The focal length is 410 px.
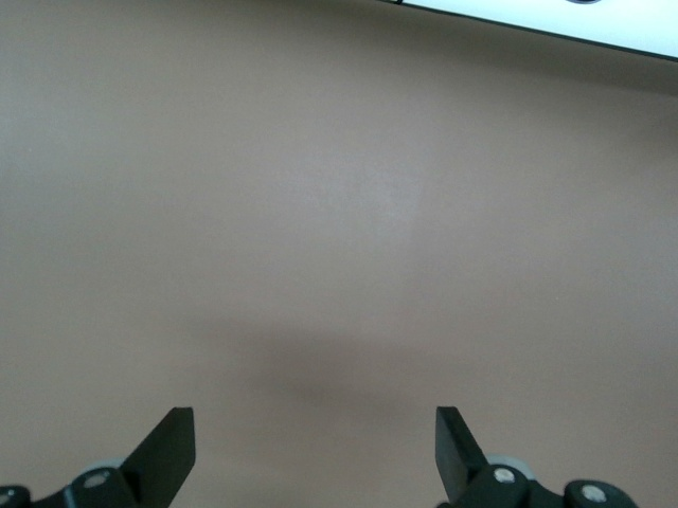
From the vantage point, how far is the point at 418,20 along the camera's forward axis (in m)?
0.548

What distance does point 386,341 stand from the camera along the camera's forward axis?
0.566m

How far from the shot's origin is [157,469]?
0.395 feet

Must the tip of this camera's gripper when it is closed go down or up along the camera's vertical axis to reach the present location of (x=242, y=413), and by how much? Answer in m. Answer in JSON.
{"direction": "down", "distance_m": 0.156}

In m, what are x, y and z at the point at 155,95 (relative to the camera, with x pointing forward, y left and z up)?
(0.547, 0.251, 0.219)

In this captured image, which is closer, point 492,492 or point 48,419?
point 492,492

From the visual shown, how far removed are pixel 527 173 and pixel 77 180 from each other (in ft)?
2.011

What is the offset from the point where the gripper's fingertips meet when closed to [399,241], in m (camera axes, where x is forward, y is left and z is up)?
(0.387, -0.087, 0.085)

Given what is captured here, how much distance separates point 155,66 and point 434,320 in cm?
51.0

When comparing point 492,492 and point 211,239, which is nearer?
point 492,492

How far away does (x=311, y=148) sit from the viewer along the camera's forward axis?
547 mm

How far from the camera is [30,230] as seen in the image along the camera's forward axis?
1.868 feet

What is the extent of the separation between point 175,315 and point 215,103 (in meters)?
0.297

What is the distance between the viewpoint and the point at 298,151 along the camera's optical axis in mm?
548

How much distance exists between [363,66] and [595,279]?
1.394 feet

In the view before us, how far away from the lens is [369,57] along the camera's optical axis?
1.791 ft

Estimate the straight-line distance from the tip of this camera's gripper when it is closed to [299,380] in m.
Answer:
0.425

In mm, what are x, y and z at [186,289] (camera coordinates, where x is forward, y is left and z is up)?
(569, 216, -43)

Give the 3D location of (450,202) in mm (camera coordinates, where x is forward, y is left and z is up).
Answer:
(547, -144, 75)

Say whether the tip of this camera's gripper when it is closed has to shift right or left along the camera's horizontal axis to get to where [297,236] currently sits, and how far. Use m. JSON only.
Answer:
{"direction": "left", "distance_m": 0.051}

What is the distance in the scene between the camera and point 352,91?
0.540m

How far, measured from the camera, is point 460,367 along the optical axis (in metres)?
0.564

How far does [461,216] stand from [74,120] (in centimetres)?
54.2

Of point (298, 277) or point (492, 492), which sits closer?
point (492, 492)

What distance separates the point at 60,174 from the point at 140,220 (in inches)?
5.15
